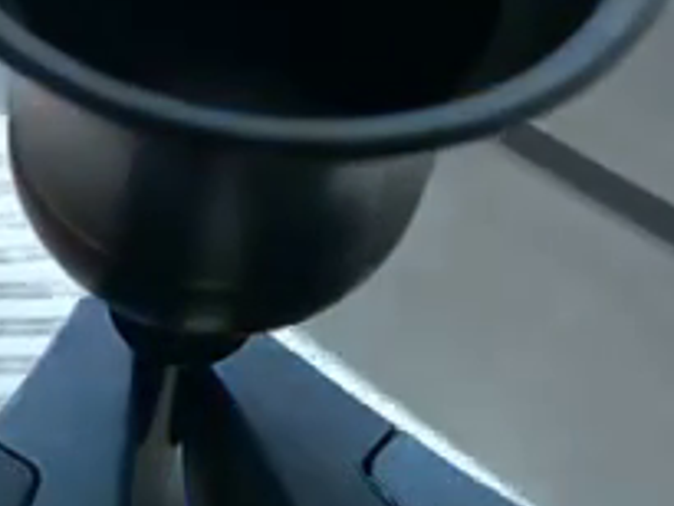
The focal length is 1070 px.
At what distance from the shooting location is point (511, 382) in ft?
4.890

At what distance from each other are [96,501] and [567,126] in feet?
5.840

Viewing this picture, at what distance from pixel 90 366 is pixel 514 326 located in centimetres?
147.9

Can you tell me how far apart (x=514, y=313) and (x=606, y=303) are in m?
0.133

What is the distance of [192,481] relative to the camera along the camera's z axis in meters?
0.093

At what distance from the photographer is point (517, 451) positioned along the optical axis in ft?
4.691

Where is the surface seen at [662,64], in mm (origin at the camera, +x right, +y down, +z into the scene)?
(522, -318, 1928)

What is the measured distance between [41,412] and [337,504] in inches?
0.90

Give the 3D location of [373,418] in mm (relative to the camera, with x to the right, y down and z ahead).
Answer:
(2, 12, 81)

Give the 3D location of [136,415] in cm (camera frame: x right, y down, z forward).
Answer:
(-1.5, 1.2, 8.0)

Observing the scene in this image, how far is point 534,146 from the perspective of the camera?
1.757m

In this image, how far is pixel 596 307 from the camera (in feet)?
5.234

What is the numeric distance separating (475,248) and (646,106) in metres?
0.447

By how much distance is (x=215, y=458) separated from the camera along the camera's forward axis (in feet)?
0.283

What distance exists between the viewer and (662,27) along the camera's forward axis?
1.987 meters

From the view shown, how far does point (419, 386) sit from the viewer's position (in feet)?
4.778

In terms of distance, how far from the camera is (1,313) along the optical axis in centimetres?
27.2
